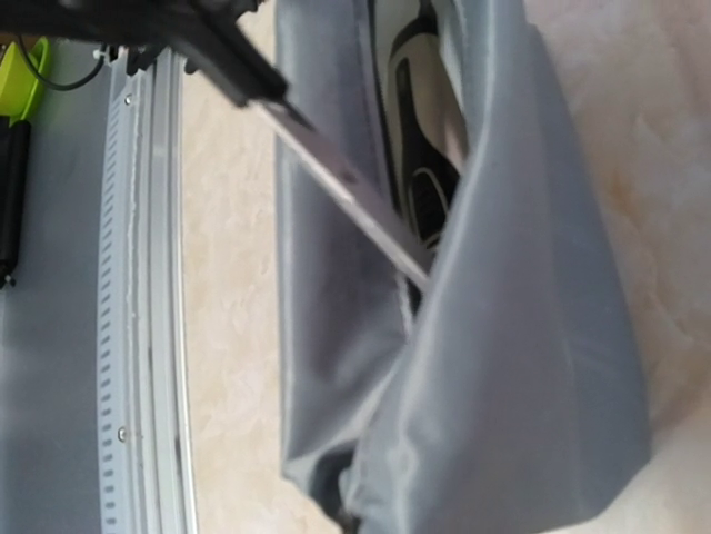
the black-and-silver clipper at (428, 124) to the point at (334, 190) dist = 0.048 meters
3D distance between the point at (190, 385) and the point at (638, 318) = 0.245 meters
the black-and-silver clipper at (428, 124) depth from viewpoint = 0.148 meters
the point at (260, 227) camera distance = 0.295 meters
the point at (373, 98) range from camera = 0.139 meters
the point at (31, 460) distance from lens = 0.502 meters
